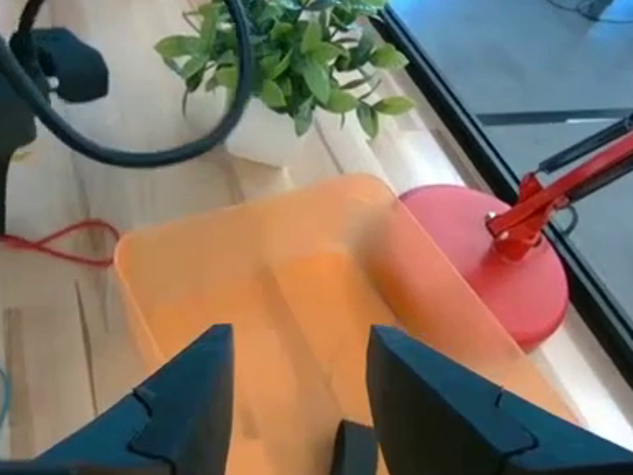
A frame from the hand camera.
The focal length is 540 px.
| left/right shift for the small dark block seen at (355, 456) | Right: 41 millimetres |
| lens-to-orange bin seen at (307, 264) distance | 387 millimetres |
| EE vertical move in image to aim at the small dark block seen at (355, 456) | Down |
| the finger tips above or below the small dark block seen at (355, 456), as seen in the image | Above |
